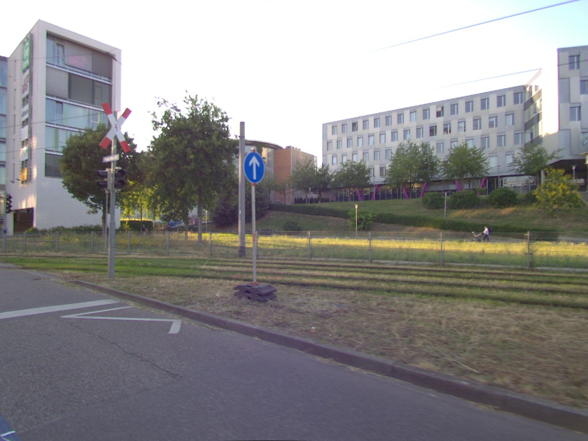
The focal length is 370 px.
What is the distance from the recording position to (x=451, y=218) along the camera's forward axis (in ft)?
173

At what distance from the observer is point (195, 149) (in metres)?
21.7

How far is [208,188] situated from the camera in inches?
1037

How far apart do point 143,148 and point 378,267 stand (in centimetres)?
2503

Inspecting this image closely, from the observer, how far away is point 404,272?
11.7 m

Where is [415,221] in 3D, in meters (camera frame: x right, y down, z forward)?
(16.57, 0.18, 51.50)

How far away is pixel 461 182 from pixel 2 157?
70.0 meters

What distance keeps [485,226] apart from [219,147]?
35.5m

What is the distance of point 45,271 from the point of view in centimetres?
1231

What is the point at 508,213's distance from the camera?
4977cm

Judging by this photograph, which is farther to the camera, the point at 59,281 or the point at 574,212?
the point at 574,212

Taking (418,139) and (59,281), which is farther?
(418,139)

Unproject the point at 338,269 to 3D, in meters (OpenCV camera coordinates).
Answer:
(1.47, 1.60, 12.43)

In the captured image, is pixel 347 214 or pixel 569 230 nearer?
pixel 569 230

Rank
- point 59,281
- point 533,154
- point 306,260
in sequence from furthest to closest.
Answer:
1. point 533,154
2. point 306,260
3. point 59,281

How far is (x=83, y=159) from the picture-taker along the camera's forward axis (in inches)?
1226

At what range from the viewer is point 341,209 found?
2647 inches

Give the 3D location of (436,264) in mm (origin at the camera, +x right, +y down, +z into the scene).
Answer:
(5110, 1556, 13659)

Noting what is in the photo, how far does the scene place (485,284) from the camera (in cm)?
894

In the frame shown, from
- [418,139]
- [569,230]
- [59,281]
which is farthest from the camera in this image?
[418,139]

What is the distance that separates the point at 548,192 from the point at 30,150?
2383 inches

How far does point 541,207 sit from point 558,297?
46.6 meters

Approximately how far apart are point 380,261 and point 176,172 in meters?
14.4
